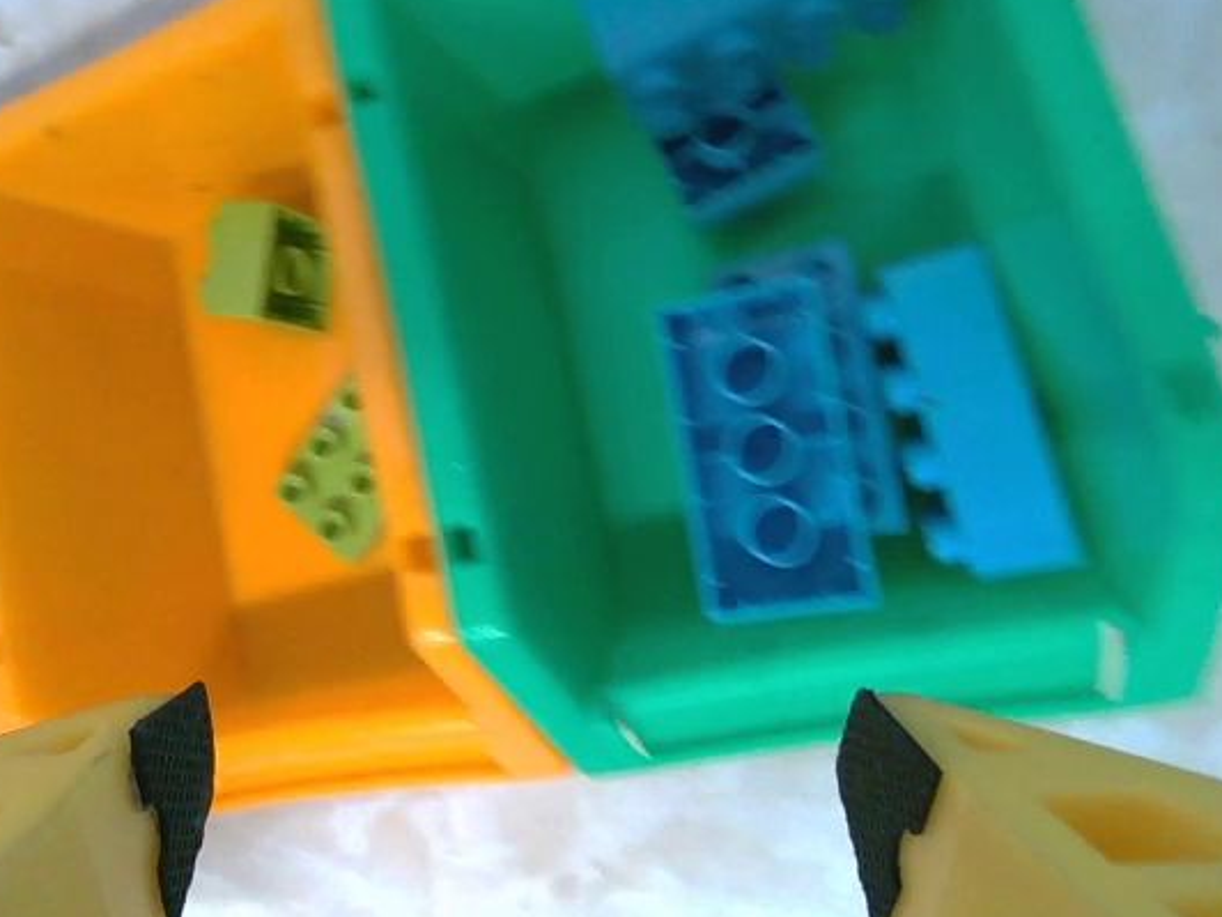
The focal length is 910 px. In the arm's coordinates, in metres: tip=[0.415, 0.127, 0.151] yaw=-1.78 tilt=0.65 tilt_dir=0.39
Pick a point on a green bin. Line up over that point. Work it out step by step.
Green bin: at (472, 504)
Where the gripper would land: (704, 607)
Offset right in the picture ≈ -0.034 m
Offset up in the picture ≈ 0.021 m
Picture right, in the arm's axes = (cos(yaw), sin(yaw)) = (cos(-1.78), sin(-1.78)) = (-0.208, -0.978)
Picture up, in the arm's axes = (-sin(yaw), cos(yaw)) = (0.978, -0.208)
Move = offset right * picture right + offset up * picture up = -0.034 * (-0.208, -0.978) + 0.021 * (0.978, -0.208) = (0.028, 0.029) m
New position = tip + move = (0.415, 0.127) + (0.028, 0.029) = (0.443, 0.156) m
Distance to move = sqrt(0.028^2 + 0.029^2) = 0.040 m
Lined up to begin with (within 0.02 m)? 0.040 >= 0.02, so no
